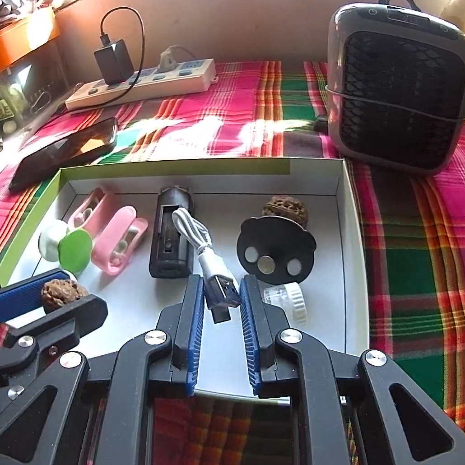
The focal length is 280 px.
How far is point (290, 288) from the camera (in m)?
0.13
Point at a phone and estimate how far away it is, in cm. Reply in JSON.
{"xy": [84, 146], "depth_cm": 29.5}
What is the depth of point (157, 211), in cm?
18.5
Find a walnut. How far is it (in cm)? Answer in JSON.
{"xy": [56, 292], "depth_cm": 11.7}
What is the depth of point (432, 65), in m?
0.12
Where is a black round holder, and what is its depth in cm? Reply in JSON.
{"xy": [274, 249], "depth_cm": 15.3}
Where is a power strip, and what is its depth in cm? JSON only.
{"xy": [192, 76], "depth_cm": 34.0}
